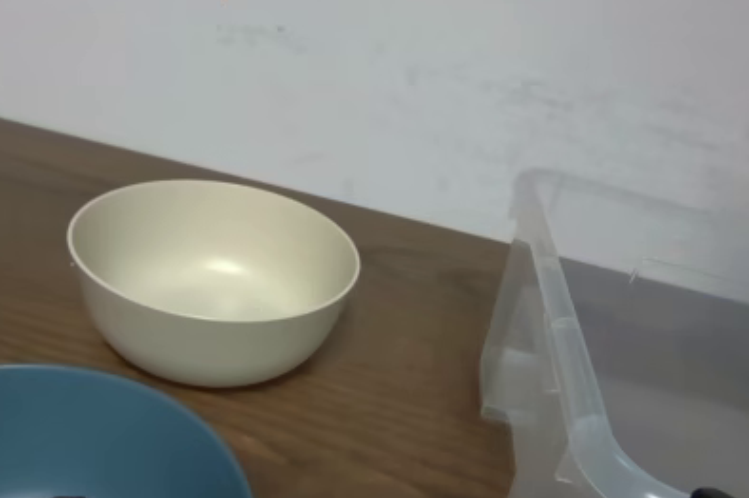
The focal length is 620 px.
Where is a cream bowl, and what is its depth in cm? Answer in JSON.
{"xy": [219, 268], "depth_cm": 44.7}
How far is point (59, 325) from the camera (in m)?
0.37
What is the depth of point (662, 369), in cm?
44.1
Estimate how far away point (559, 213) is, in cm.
39.2
